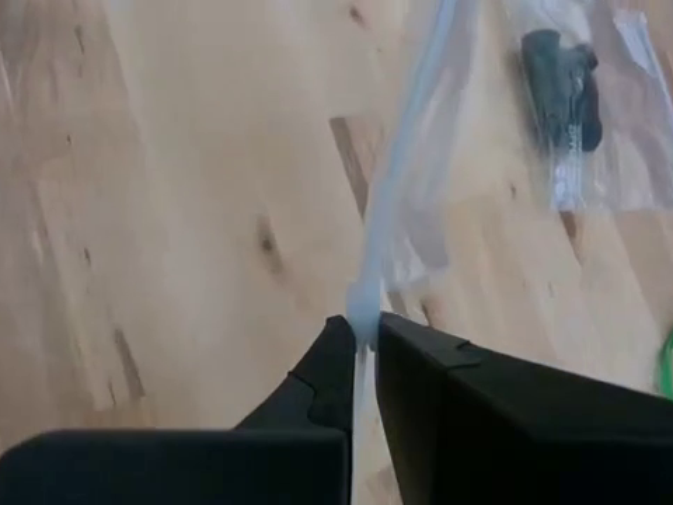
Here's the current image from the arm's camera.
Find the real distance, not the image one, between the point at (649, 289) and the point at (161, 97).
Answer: Roughly 30.8 cm
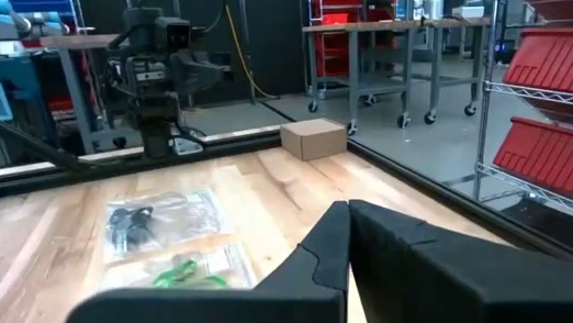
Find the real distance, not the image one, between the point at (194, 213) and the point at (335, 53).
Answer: Roughly 397.9 cm
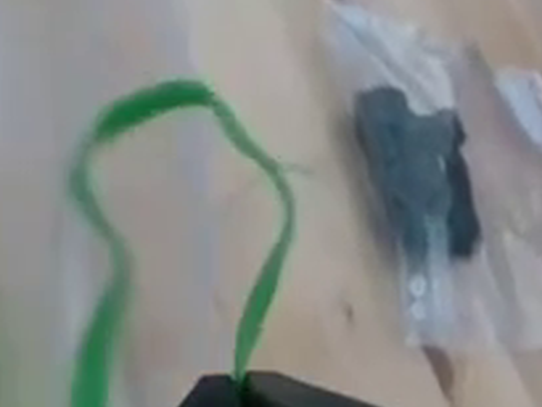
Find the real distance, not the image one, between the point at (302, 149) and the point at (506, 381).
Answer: Roughly 12.4 cm
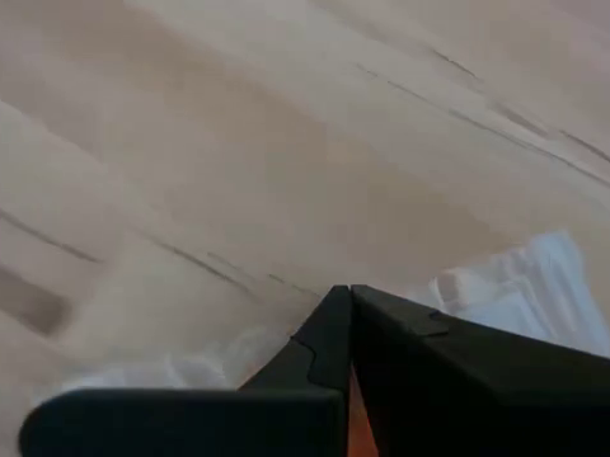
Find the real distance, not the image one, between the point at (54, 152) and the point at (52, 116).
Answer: Roughly 1.0 cm
